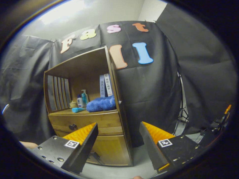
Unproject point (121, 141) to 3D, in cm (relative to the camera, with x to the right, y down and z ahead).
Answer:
(0.9, 31.3, 34.7)

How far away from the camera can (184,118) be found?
77.9cm

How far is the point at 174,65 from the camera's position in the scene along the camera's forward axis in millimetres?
732

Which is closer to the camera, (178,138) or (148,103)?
(178,138)

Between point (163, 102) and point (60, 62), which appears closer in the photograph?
point (163, 102)

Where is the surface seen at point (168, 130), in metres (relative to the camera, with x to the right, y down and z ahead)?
(0.605, 0.574, 0.752)

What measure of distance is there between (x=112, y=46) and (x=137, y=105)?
77.0 centimetres

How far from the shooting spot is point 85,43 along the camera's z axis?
31.83 inches

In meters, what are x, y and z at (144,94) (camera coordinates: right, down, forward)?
(0.231, 0.050, 0.720)

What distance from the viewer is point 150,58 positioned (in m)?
0.75

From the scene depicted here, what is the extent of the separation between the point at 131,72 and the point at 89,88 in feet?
1.45

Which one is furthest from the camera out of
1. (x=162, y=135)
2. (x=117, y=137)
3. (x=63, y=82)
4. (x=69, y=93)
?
(x=69, y=93)

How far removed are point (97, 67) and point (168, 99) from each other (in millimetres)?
779

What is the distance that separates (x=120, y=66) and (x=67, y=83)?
23.77 inches

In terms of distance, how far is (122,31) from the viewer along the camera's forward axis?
0.80m

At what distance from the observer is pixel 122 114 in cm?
43.8

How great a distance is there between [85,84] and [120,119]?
58.4cm

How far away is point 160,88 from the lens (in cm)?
72.2

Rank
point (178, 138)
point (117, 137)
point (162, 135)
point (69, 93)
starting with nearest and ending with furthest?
1. point (178, 138)
2. point (162, 135)
3. point (117, 137)
4. point (69, 93)

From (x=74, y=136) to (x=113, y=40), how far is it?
40.62 inches

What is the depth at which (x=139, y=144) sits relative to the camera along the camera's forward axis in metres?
0.68

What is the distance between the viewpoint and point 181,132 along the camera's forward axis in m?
0.72
